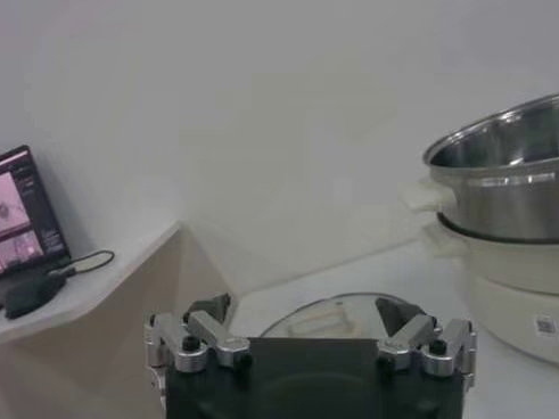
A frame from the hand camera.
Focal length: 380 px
> How much extra depth does point (422,95) have over point (532,241)?
~35.0 cm
> Of the two, point (377,120) and point (25,133), which one is farther back?
point (25,133)
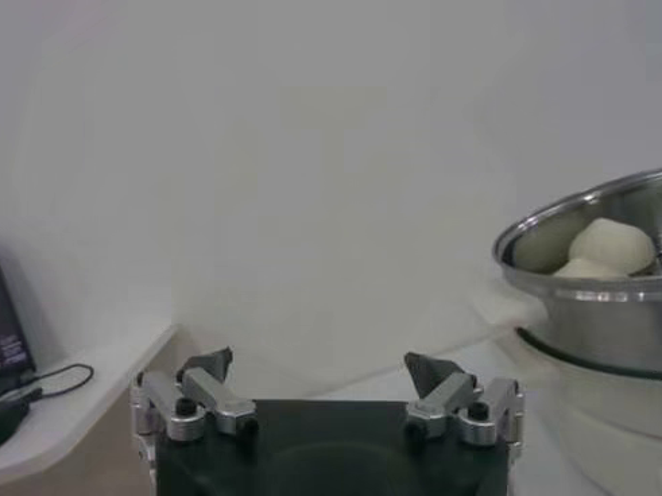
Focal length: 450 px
> How much extra depth does point (413,152) have over point (487,324)?
~30.2 cm
> Of the two, point (557,372) and point (4,119), which one is farther back?
point (4,119)
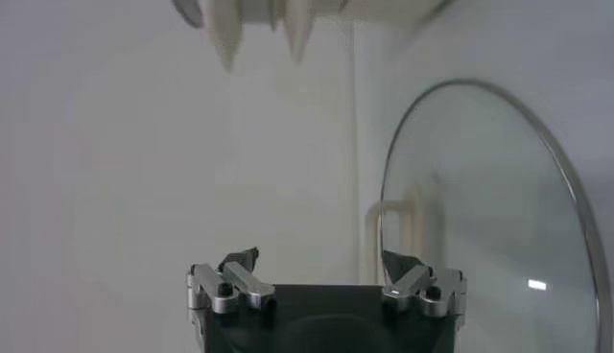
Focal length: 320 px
> Of the two, point (542,86) and point (32,312), which one is farther back?
point (32,312)
